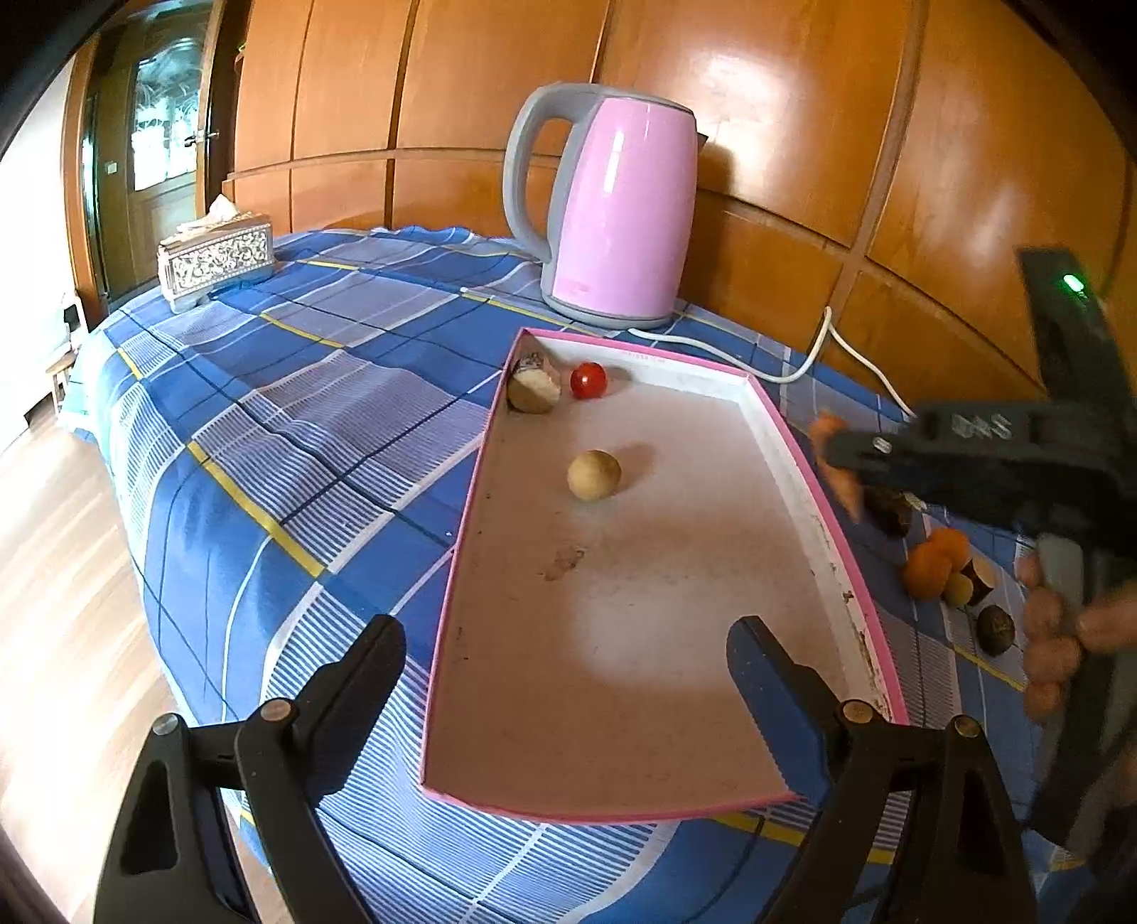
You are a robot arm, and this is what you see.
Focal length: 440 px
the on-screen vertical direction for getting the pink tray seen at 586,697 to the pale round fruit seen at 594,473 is up
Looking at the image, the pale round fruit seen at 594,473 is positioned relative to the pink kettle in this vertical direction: down.
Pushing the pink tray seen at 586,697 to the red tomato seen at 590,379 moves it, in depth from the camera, farther
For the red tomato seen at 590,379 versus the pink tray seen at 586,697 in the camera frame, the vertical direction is up.
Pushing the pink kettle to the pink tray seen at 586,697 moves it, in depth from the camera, closer
